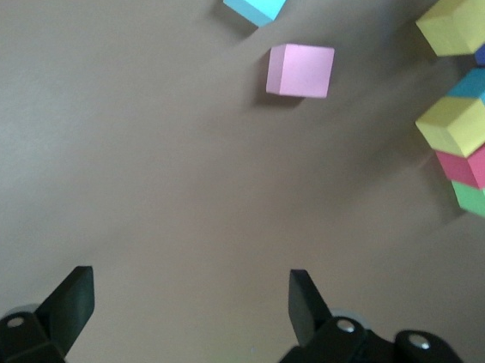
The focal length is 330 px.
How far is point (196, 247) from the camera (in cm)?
51.5
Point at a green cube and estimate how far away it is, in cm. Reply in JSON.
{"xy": [470, 197], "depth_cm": 53.0}
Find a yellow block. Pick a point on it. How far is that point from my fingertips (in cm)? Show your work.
Where the fingertips would meet: at (192, 286), depth ≈ 16.4 cm
Yellow block: at (451, 126), depth ≈ 45.4 cm
Ahead = object depth - fingertip depth = 45.4 - 16.4 = 29.0 cm
Right of the fingertips ≈ 34.0 cm
Down from the fingertips ≈ -10.9 cm
Straight-line distance = √(ahead² + right² + down²) = √(29.0² + 34.0² + (-10.9)²) = 46.0 cm
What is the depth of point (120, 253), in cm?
50.0
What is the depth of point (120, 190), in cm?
47.5
